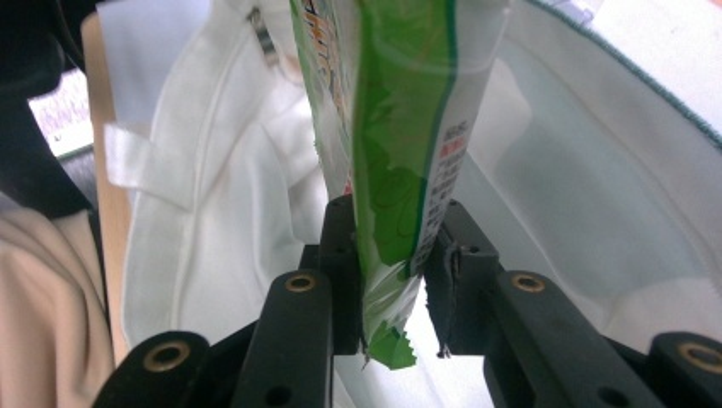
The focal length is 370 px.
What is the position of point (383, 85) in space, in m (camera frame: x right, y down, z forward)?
(0.003, -0.017, 0.053)

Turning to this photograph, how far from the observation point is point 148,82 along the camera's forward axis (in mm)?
324

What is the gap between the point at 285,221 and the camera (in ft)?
0.690

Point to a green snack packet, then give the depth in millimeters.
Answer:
[401,128], 58 millimeters

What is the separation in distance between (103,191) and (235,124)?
158 millimetres

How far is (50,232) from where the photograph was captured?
0.344m

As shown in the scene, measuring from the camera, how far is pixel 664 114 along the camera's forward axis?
0.116 meters

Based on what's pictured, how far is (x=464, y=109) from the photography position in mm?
58

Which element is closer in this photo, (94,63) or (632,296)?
(632,296)

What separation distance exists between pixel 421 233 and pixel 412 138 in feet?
0.081

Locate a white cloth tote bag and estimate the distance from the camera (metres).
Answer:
[212, 211], 0.201 metres

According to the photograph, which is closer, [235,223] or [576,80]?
[576,80]

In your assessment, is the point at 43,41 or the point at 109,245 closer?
the point at 109,245

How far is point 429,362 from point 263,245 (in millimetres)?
108

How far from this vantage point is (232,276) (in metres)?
0.194

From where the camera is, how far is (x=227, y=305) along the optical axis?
18.9 centimetres

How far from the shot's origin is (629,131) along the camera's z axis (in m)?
0.132

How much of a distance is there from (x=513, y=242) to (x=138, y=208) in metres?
0.200

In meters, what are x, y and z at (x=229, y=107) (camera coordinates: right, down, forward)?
(-0.075, -0.055, 0.212)
